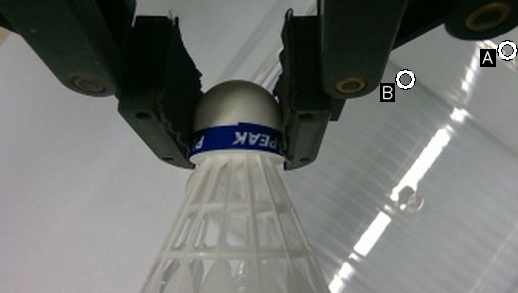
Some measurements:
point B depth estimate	244mm
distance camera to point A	241mm
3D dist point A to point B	77mm
